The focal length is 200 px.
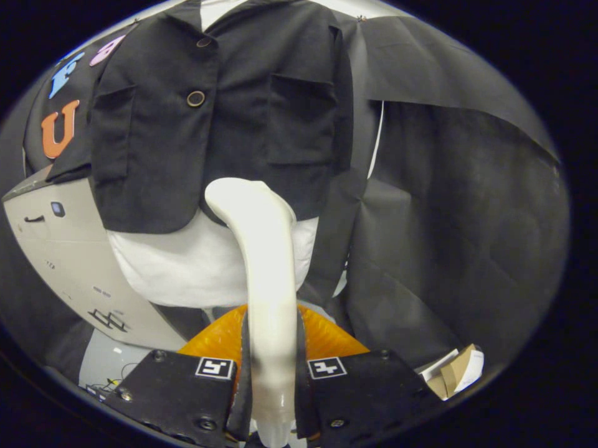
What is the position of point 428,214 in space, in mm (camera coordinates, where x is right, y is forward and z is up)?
(462, 602, 38)

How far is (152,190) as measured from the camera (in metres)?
0.203

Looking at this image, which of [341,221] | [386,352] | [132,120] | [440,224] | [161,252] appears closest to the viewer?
[386,352]

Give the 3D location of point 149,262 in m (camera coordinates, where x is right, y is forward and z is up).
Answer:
(-0.218, 0.230, -0.066)

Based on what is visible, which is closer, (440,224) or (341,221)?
(440,224)

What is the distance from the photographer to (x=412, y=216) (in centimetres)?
66.7

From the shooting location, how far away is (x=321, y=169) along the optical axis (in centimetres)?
28.9

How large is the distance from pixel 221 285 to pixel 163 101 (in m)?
0.335

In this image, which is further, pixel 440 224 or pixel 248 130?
pixel 440 224

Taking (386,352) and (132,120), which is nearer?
(386,352)

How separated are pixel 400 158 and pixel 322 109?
56.6 cm

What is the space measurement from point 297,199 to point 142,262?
26.0cm

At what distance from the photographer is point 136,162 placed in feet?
0.593

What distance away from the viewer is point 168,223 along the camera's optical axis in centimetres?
22.6

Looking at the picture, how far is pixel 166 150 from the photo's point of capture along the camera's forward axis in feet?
0.638

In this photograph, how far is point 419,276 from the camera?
2.084ft

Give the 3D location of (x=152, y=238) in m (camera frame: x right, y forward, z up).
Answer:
(-0.203, 0.227, -0.022)

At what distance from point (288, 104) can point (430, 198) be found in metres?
0.600

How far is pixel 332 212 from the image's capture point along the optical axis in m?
0.911

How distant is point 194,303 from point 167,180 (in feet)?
0.789

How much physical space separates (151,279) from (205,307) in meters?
0.115

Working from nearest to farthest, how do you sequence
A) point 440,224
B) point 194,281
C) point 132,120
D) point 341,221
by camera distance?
point 132,120
point 194,281
point 440,224
point 341,221

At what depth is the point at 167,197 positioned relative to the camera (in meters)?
0.216
